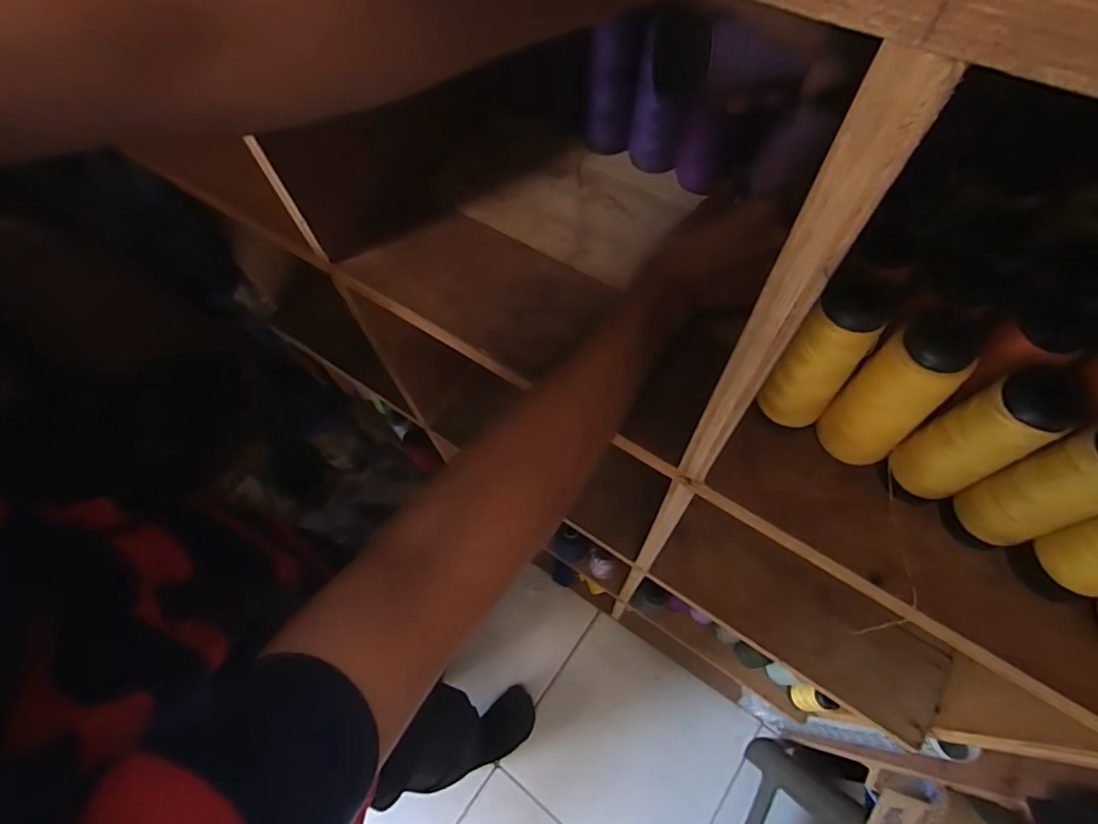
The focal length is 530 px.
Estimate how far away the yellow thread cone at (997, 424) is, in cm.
27.9
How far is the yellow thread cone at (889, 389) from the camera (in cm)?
29.3
